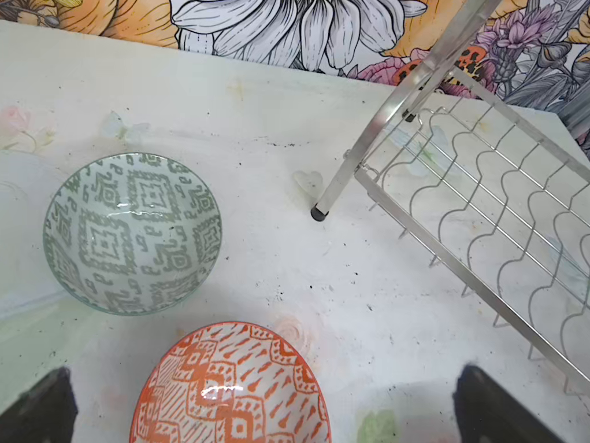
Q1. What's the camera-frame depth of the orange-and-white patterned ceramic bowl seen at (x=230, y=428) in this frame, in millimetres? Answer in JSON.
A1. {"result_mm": 279}

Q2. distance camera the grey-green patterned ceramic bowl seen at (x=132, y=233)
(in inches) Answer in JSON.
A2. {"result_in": 12.3}

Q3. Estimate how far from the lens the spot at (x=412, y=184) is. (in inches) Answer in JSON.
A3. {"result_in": 18.8}

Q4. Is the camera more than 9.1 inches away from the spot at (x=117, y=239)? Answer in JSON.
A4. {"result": true}

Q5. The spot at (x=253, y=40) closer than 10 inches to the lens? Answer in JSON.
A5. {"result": false}

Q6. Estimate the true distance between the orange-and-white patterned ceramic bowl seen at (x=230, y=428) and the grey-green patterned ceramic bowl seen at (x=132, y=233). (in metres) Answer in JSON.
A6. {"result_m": 0.153}

